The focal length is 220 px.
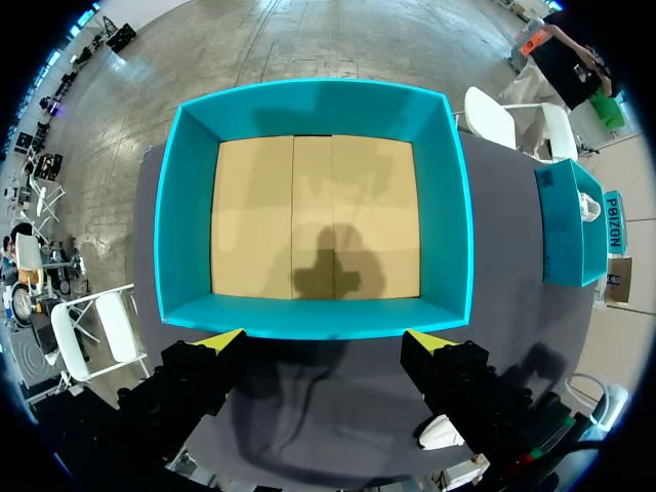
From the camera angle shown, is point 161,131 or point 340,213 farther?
point 161,131

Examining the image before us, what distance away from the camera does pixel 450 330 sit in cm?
34.4

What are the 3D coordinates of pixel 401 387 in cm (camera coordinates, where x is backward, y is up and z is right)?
(-34.3, -26.7, 14.7)

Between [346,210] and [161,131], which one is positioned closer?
[346,210]

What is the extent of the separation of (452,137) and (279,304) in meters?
0.324

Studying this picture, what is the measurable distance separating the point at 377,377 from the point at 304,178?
37.4cm

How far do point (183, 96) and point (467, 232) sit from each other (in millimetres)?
2027

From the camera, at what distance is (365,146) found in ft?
1.109

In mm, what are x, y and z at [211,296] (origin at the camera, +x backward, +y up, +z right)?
(-314, -74, -187)

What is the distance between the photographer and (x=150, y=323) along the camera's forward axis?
13.40 inches

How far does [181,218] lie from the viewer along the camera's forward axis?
251 millimetres

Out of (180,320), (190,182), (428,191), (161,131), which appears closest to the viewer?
(180,320)

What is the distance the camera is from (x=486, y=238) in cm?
34.4

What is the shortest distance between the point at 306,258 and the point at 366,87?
0.264 meters

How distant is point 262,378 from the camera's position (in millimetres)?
341

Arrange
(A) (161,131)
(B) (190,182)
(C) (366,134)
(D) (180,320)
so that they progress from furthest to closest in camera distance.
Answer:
(A) (161,131) → (C) (366,134) → (B) (190,182) → (D) (180,320)

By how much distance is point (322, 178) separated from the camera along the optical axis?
0.339 metres

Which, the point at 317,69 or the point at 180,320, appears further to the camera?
the point at 317,69

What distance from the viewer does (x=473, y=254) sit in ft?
0.672

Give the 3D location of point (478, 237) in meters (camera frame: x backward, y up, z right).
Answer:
(-0.344, 0.027, 0.294)

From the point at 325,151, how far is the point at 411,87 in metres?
0.180

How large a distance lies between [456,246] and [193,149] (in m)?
0.390

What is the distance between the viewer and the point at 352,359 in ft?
1.123
